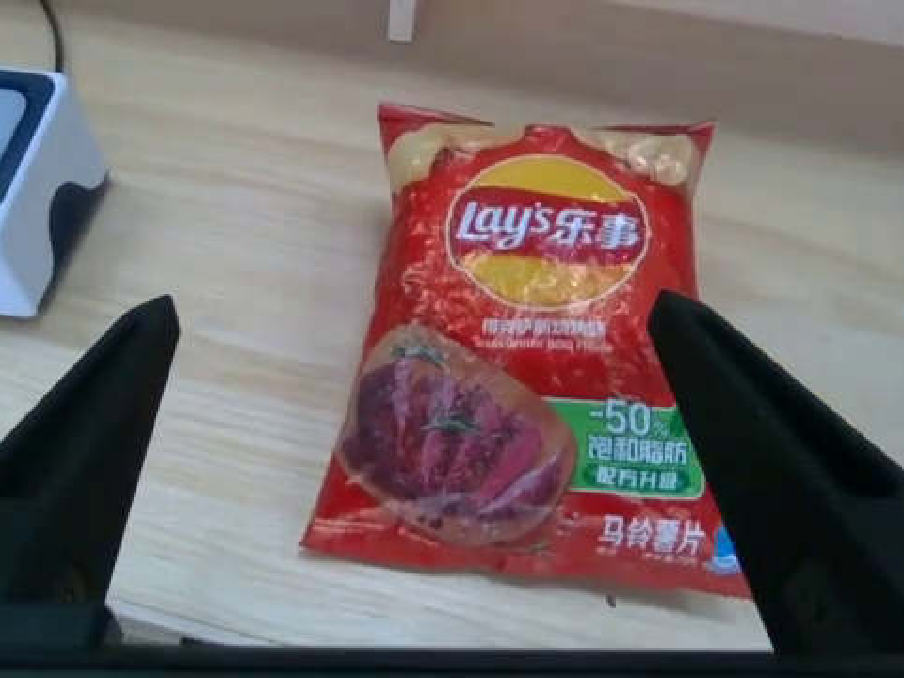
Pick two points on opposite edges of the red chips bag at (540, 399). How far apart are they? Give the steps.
Physical size ≈ 20.5 cm
Edges: (525, 573), (566, 128)
Apparent size = √((566 - 525)² + (573 - 128)²) = 447 px
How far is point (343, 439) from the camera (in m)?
0.262
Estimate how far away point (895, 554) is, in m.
0.068
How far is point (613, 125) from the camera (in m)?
0.423
